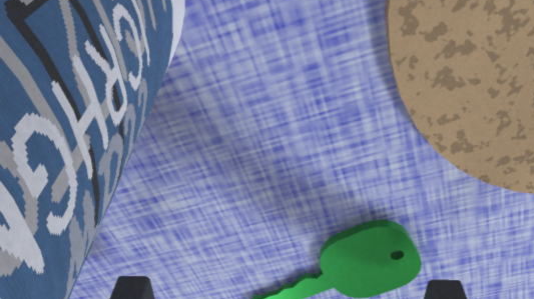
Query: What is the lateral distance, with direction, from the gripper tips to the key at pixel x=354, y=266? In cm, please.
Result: I'd say 2.0 cm to the right.
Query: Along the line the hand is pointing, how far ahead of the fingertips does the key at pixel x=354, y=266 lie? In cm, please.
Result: 1.3 cm in the pointing direction.
